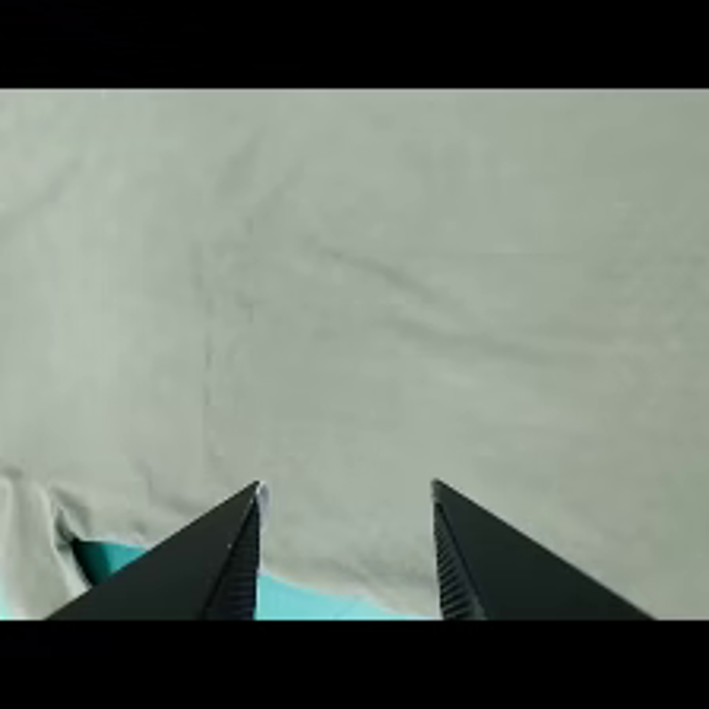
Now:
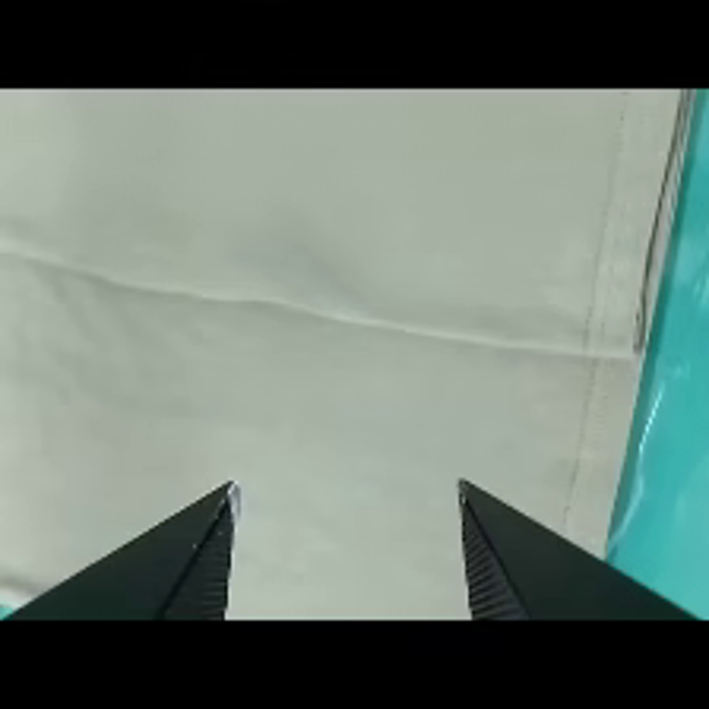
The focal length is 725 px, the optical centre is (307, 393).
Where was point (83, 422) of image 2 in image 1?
[210, 356]
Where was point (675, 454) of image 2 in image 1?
out of view
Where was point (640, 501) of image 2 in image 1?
out of view
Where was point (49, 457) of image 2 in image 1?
[168, 392]
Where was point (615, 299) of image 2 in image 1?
out of view
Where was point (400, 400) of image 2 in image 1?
[570, 347]
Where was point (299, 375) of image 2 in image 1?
[454, 314]
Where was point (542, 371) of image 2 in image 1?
out of view
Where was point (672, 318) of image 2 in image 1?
out of view
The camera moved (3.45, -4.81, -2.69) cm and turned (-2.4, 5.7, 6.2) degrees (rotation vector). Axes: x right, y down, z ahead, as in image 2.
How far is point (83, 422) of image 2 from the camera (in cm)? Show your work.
In image 1: (210, 356)
Lens distortion: small
Corrected for the turn = (210, 356) rotated by (2.4, -5.7, -6.2) degrees = (130, 339)
Disparity in y = 339 − 422 = -83 px
Pixels from centre = 339 − 393 = -54 px
Depth = (focal length × move down − pixels from centre × move ahead) / disparity = (725 × (-4.81) − (-54) × (-2.69)) / (-83) = (-3487.25 − 145.26) / (-83) = -3632.51 / (-83) = 43.8 cm
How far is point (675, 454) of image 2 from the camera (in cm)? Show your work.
In image 1: out of view, so can't triangulate
Estimated depth ≈ 31.4 cm
